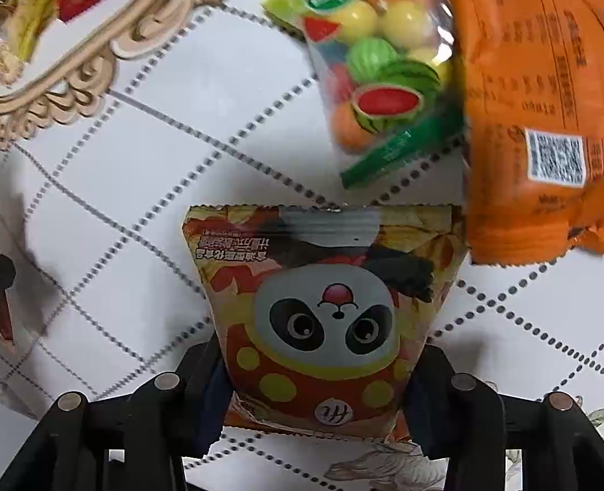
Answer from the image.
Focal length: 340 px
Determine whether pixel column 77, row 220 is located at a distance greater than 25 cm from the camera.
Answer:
no
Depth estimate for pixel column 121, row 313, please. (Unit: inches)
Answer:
~6.0 in
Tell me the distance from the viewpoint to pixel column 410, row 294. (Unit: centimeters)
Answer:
~7.6 cm
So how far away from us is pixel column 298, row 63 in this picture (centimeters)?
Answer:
~11.7 cm
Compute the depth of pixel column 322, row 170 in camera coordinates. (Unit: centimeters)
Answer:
~12.3 cm
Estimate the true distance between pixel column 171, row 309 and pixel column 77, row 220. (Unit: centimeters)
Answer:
~6.9 cm
